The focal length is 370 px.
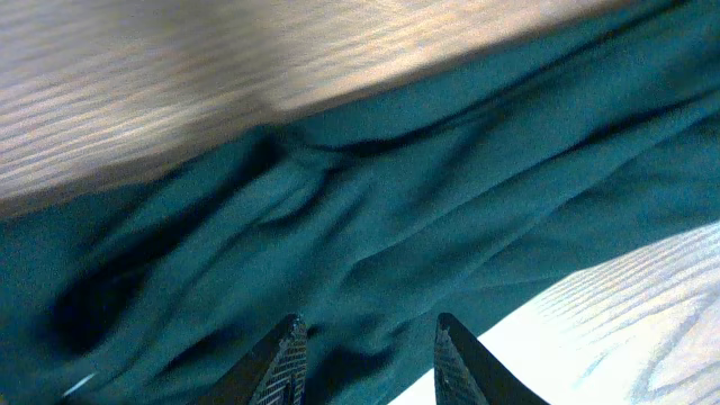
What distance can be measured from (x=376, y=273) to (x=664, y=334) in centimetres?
23.2

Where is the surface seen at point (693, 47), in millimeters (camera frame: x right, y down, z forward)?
(220, -103, 241)

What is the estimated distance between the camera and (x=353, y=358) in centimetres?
22.6

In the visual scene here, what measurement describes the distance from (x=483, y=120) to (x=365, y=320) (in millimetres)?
142

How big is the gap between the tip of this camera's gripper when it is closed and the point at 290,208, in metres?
0.125

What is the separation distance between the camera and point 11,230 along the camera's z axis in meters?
0.189

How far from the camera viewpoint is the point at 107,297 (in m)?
0.198

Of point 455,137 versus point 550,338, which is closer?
point 455,137

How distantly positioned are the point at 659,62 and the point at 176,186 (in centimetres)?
31.2

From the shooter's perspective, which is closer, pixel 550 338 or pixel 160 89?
pixel 160 89

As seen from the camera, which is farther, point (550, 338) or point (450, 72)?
point (550, 338)

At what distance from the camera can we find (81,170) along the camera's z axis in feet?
0.643

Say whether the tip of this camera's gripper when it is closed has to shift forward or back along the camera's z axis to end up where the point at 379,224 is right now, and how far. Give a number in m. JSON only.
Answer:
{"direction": "forward", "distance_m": 0.122}

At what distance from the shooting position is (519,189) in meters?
0.226

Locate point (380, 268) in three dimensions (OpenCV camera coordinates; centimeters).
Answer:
(1.1, 4.0, 22.5)

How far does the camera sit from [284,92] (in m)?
0.209

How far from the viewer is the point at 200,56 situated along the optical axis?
7.86 inches

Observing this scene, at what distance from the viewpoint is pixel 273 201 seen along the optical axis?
0.206 metres

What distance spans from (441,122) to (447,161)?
2.5 cm

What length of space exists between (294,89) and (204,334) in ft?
0.487

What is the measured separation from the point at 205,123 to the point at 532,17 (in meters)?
0.210

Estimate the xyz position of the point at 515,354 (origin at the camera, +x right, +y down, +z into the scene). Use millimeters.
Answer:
(107, 106, 254)

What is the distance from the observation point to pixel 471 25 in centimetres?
22.3

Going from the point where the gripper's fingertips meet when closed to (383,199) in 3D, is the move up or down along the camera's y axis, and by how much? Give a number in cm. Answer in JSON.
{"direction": "up", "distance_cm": 3.6}

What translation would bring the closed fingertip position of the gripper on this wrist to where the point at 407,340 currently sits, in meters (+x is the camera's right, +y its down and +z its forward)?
(0.030, 0.054, 0.137)
